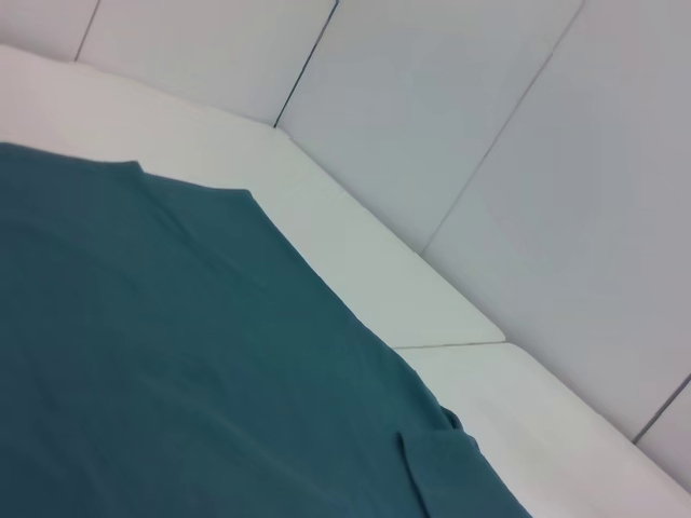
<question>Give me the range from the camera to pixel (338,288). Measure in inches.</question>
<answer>29.1 in</answer>
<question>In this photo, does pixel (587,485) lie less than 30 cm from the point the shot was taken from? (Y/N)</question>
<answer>N</answer>
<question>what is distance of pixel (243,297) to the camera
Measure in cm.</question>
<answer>59.4 cm</answer>
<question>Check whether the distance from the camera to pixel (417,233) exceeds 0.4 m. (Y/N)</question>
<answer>Y</answer>
